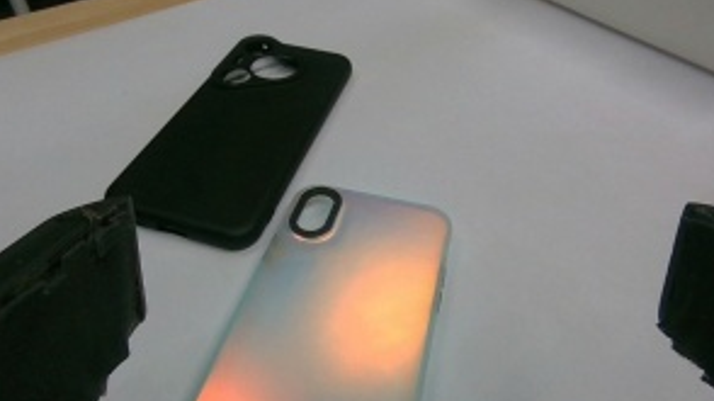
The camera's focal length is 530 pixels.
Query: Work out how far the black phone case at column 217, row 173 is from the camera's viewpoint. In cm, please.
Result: 25.5 cm.
